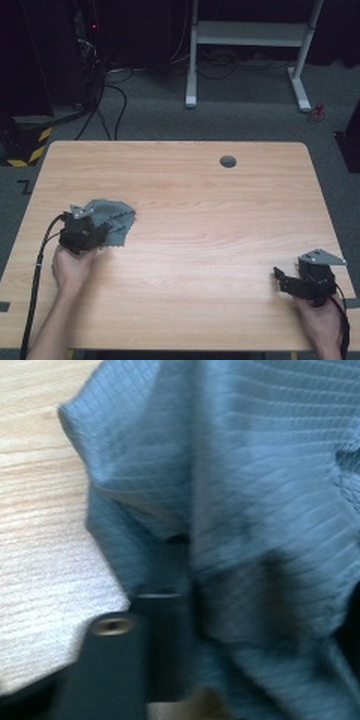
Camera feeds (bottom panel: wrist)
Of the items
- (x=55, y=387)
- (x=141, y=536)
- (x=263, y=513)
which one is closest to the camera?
(x=263, y=513)

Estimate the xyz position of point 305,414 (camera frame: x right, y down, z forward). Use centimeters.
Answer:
(2.9, -2.9, 8.5)

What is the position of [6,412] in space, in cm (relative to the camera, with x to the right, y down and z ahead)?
(-6.5, -4.8, 15.3)

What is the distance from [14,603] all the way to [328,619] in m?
0.09

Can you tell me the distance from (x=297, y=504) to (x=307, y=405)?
0.03m

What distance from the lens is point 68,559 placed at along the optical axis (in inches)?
4.79

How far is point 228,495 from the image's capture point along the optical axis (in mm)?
71

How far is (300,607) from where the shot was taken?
7.0 centimetres

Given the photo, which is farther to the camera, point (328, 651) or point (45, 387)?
point (45, 387)

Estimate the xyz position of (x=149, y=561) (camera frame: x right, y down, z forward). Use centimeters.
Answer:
(-0.7, 0.5, 9.8)

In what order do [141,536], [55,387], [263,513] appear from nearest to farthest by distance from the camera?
1. [263,513]
2. [141,536]
3. [55,387]

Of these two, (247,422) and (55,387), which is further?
(55,387)

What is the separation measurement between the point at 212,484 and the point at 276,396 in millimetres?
26

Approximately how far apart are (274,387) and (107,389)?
0.166 feet

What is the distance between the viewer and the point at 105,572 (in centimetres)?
11.7

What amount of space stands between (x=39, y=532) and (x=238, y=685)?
7.9 cm

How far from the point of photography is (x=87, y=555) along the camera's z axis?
0.12 m

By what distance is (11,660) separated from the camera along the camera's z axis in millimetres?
109

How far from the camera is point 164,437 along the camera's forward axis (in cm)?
8.5

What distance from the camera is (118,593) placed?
0.11 meters

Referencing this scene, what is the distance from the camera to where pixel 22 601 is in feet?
0.38

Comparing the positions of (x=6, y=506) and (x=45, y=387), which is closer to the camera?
(x=6, y=506)

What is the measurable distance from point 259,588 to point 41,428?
0.11 meters
